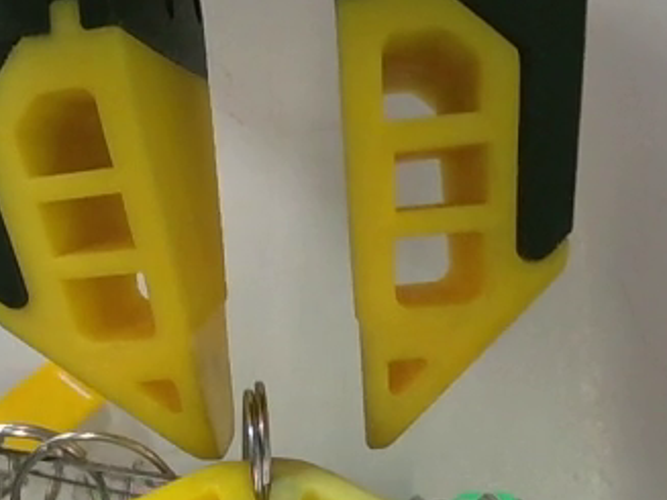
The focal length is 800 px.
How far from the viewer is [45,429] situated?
233 millimetres

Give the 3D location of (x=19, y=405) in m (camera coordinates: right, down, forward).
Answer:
(-0.096, 0.047, 0.238)

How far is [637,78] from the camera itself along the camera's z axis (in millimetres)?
321

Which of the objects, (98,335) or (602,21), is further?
(602,21)

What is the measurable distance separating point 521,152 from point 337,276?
18.2 centimetres

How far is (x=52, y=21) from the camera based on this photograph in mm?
87

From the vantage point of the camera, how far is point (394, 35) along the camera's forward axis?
88 mm

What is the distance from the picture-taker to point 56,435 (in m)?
0.233

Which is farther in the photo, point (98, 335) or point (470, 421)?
point (470, 421)

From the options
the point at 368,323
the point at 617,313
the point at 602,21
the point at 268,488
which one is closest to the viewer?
the point at 268,488

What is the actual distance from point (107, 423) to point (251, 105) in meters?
0.120

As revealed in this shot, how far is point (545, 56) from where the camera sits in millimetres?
90

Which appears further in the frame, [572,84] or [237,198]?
[237,198]

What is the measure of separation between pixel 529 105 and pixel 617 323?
0.709 feet

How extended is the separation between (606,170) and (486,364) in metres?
0.090

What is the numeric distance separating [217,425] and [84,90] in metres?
0.049

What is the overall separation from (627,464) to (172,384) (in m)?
0.211

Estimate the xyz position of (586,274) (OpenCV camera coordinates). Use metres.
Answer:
(0.088, 0.008, 0.293)

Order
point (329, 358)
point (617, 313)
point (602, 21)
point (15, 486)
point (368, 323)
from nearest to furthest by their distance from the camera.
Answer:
point (368, 323) → point (15, 486) → point (329, 358) → point (617, 313) → point (602, 21)

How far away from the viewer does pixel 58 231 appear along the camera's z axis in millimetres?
98

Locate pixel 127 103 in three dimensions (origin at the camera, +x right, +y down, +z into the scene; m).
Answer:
(-0.024, -0.017, 0.090)

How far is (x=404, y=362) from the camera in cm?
10.8

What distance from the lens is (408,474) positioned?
0.260 meters
